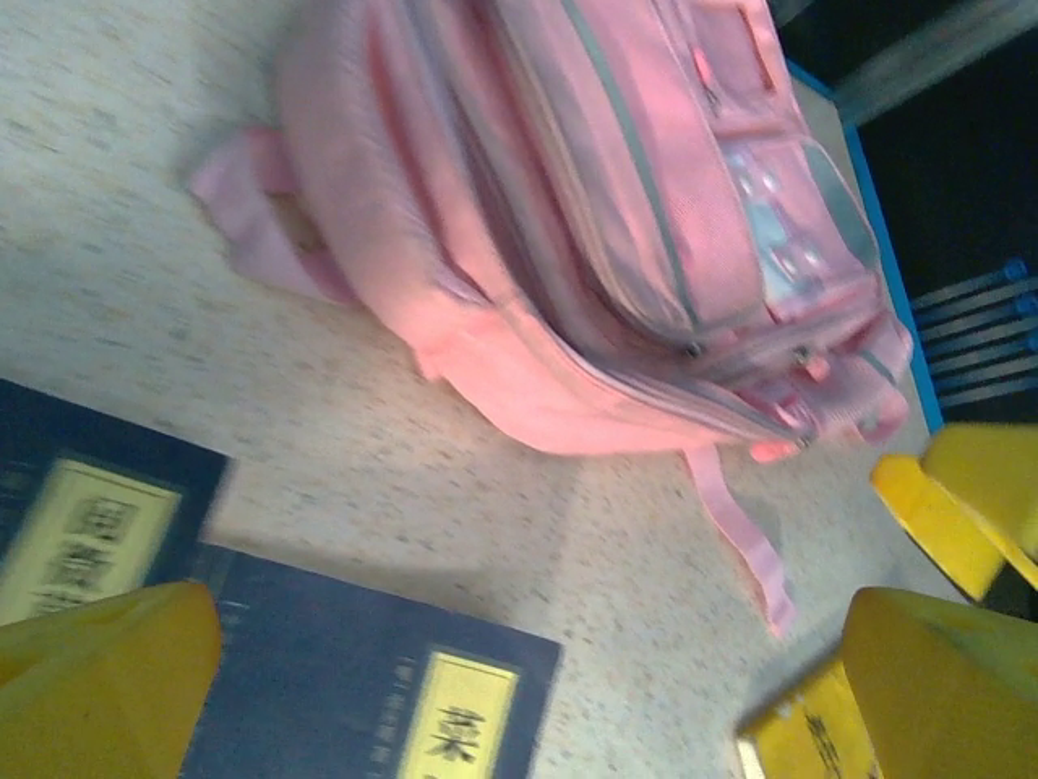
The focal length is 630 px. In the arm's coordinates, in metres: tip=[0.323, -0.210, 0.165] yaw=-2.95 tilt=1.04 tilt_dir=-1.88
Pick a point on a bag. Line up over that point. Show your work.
Bag: pixel (581, 198)
Where the gripper would land: (248, 629)
Gap right in the picture ≈ 0.093 m
Gap up in the picture ≈ 0.173 m
Picture right, in the arm's axes = (cos(yaw), sin(yaw)) = (cos(-2.95), sin(-2.95)) = (-0.982, -0.190)
Picture up, in the arm's axes = (-sin(yaw), cos(yaw)) = (0.190, -0.982)
Move = gap right × picture right + gap up × picture up = 0.093 × (-0.982, -0.190) + 0.173 × (0.190, -0.982) = (-0.058, -0.188) m
Goal = tip + move = (0.323, -0.210) + (-0.058, -0.188) = (0.265, -0.398) m
Distance to move = √((-0.058)² + (-0.188)²) = 0.197 m
Already lined up (within 0.02 m)? 0.197 ≥ 0.02, so no
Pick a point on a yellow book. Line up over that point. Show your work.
Yellow book: pixel (808, 734)
Where the gripper would land: (248, 629)
Gap right in the picture ≈ 0.308 m
Gap up in the picture ≈ -0.051 m
Picture right, in the arm's axes = (cos(yaw), sin(yaw)) = (cos(-2.95), sin(-2.95)) = (-0.982, -0.190)
Picture up, in the arm's axes = (-sin(yaw), cos(yaw)) = (0.190, -0.982)
Move = gap right × picture right + gap up × picture up = 0.308 × (-0.982, -0.190) + (-0.051) × (0.190, -0.982) = (-0.312, -0.008) m
Goal = tip + move = (0.323, -0.210) + (-0.312, -0.008) = (0.011, -0.218) m
Distance to move = √((-0.312)² + (-0.008)²) = 0.312 m
Already lined up (within 0.02 m)? 0.312 ≥ 0.02, so no
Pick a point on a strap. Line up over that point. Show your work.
Strap: pixel (725, 512)
Where the gripper would land: (248, 629)
Gap right in the picture ≈ 0.265 m
Gap up in the picture ≈ 0.070 m
Picture right, in the arm's axes = (cos(yaw), sin(yaw)) = (cos(-2.95), sin(-2.95)) = (-0.982, -0.190)
Picture up, in the arm's axes = (-sin(yaw), cos(yaw)) = (0.190, -0.982)
Move = gap right × picture right + gap up × picture up = 0.265 × (-0.982, -0.190) + 0.070 × (0.190, -0.982) = (-0.247, -0.119) m
Goal = tip + move = (0.323, -0.210) + (-0.247, -0.119) = (0.076, -0.329) m
Distance to move = √((-0.247)² + (-0.119)²) = 0.274 m
Already lined up (within 0.02 m)? 0.274 ≥ 0.02, so no
